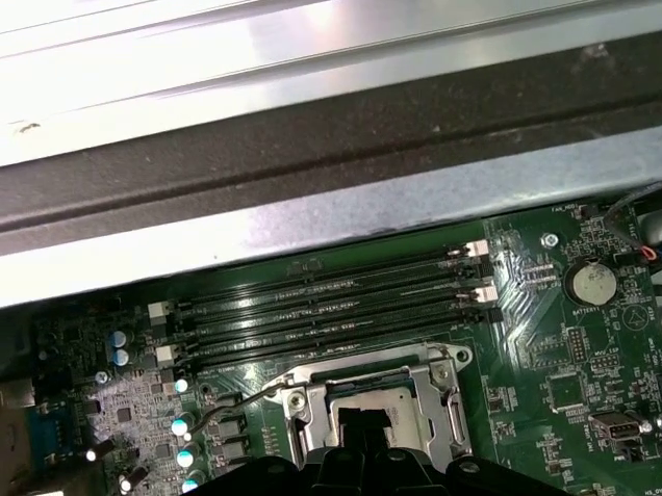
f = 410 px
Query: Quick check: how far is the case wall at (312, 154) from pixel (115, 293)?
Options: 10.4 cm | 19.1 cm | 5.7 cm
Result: 19.1 cm
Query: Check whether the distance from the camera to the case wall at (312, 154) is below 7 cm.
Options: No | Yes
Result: Yes
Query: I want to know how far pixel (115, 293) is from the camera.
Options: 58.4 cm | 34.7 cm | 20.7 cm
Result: 20.7 cm
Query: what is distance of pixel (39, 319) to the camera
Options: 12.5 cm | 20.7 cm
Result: 20.7 cm
